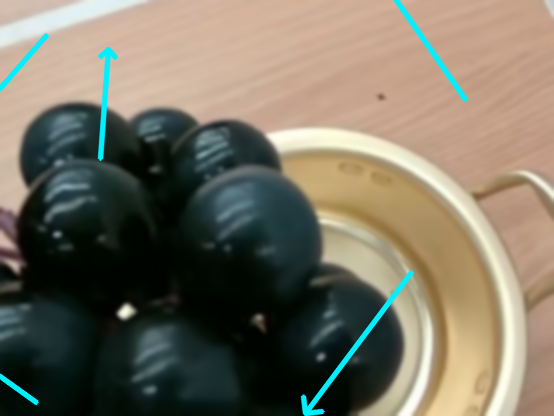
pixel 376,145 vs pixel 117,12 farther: pixel 117,12
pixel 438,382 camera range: 0.25 m
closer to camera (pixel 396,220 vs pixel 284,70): pixel 396,220
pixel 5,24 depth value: 0.37 m
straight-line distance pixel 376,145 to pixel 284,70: 0.11 m
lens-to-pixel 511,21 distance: 0.38 m
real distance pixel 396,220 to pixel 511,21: 0.18 m
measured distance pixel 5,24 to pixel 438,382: 0.30 m
